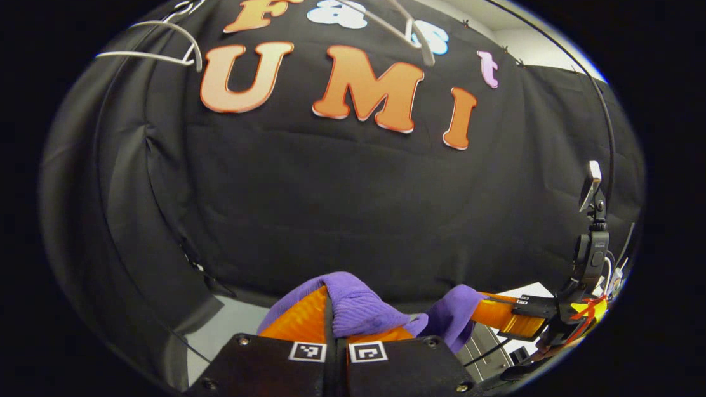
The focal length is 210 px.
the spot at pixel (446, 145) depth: 65.7 cm
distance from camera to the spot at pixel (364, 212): 70.0 cm
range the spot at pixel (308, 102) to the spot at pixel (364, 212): 44.9 cm
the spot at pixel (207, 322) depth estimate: 55.3 cm
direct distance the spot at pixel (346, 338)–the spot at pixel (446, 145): 73.5 cm
